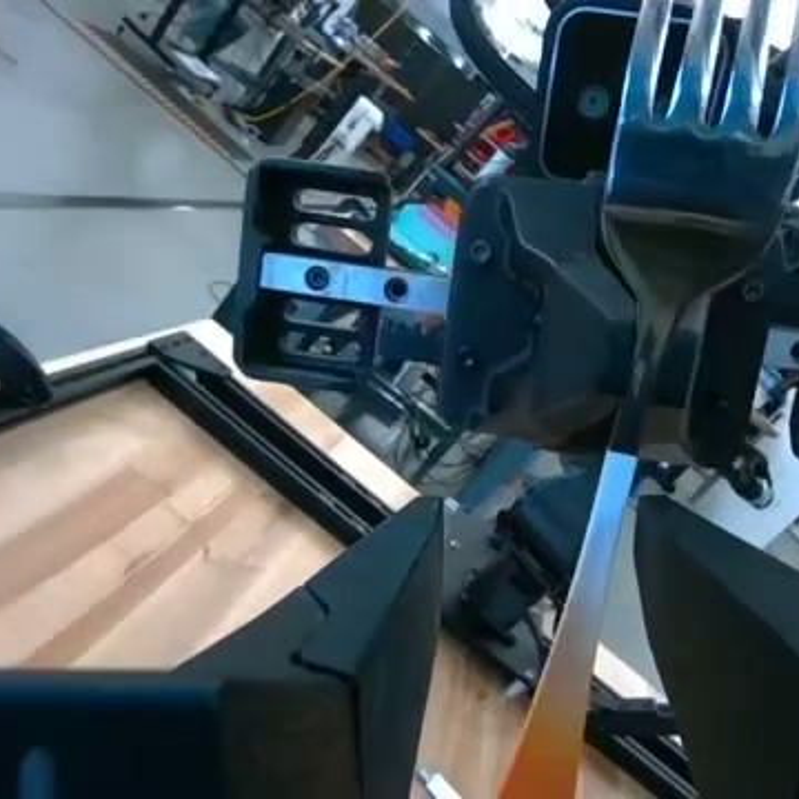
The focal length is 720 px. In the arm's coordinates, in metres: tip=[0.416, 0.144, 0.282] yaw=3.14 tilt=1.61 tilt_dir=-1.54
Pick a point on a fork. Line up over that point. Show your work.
Fork: at (698, 169)
Where the gripper would land: (550, 530)
Error right in the image ≈ -0.018 m (measured parallel to the ground, though from here the point appears right of the landing spot)
Error up in the image ≈ -0.001 m
Image right, in the arm's axes = (cos(yaw), sin(yaw)) = (cos(3.14), sin(3.14)) = (-1.000, 0.002)
Image up, in the arm's axes = (-sin(yaw), cos(yaw)) = (-0.002, -1.000)
Move = error right * image right + error up * image up = -0.018 * (-1.000, 0.002) + (-0.001) * (-0.002, -1.000) = (0.018, 0.001) m
Target = tip + move = (0.416, 0.144) + (0.018, 0.001) = (0.434, 0.145) m
Length of the move = sqrt(0.018^2 + 0.001^2) = 0.018 m
Lined up already (within 0.02 m)? 0.018 < 0.02, so yes
